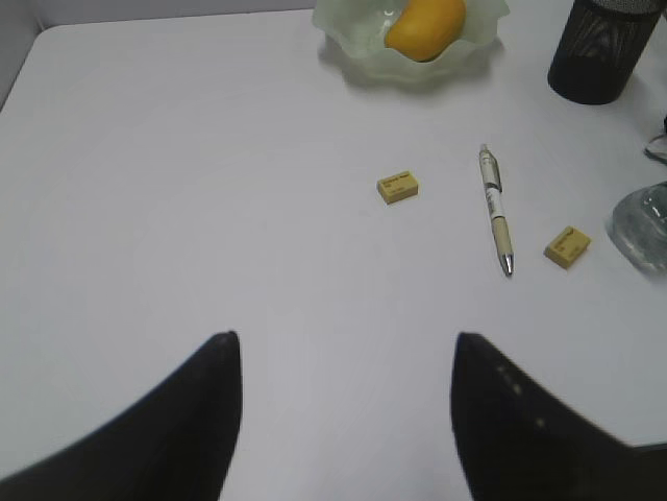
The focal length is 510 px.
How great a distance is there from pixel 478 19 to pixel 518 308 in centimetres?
36.3

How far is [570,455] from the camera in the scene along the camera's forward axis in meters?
0.071

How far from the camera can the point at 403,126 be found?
1.710ft

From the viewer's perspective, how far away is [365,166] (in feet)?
1.595

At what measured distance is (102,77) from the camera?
58.2cm

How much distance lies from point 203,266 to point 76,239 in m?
0.115

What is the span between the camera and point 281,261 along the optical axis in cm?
41.8

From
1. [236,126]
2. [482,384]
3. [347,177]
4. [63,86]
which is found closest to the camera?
[482,384]

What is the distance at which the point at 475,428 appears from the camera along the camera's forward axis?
102 mm

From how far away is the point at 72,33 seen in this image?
25.21 inches

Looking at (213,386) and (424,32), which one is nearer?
(213,386)

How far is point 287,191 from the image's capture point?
0.467 meters

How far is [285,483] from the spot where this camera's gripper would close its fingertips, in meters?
0.230

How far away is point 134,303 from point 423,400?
0.741 feet

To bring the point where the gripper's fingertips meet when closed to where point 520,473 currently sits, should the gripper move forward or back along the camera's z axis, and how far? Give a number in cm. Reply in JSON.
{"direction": "back", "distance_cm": 4.1}

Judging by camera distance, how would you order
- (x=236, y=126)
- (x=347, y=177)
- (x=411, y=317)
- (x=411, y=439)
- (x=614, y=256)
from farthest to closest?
(x=236, y=126)
(x=347, y=177)
(x=614, y=256)
(x=411, y=317)
(x=411, y=439)

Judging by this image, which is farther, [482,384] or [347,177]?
[347,177]

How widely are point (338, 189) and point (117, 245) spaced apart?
0.195 metres

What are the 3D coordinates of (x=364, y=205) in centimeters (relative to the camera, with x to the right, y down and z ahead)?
(2.7, -2.3, 45.5)

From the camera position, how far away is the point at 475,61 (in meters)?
0.592

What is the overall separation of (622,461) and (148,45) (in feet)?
2.175

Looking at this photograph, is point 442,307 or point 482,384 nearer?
point 482,384

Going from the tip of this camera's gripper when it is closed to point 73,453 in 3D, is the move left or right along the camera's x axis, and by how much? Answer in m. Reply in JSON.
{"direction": "left", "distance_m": 0.038}

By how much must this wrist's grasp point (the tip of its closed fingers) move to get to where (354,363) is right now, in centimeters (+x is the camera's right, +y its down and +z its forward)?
(1.3, 6.1, 24.1)

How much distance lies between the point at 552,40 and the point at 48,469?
0.676 m

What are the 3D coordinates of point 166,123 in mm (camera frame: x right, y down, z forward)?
(-172, -110, 529)

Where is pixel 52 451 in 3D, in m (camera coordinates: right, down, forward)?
(-0.178, 0.139, 0.327)
